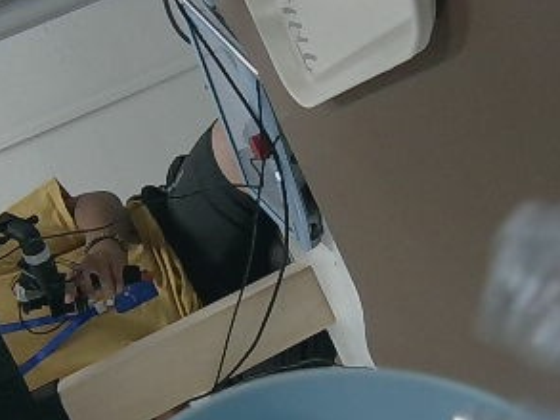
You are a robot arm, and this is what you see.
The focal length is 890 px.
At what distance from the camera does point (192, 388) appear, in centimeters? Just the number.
124.0
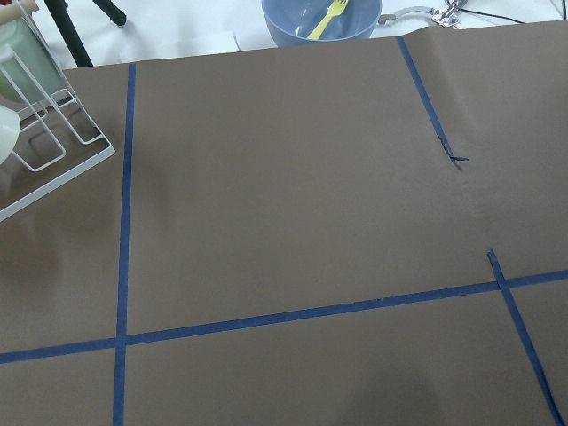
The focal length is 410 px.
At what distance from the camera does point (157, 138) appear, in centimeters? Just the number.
53.0
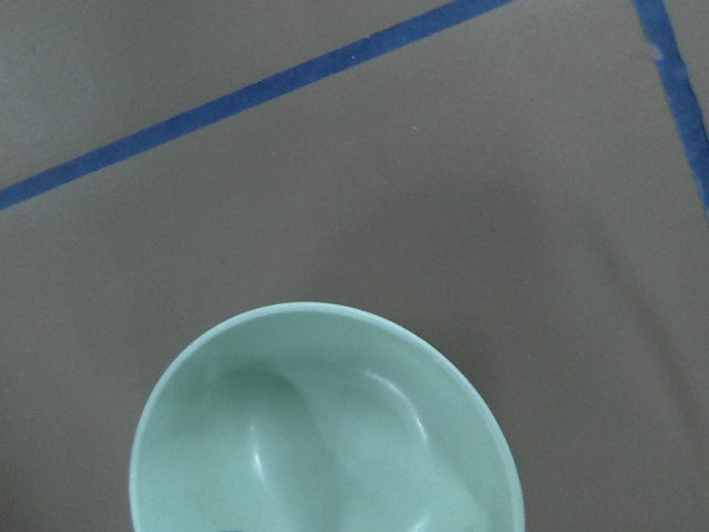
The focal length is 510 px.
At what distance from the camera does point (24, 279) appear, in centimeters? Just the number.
26.2
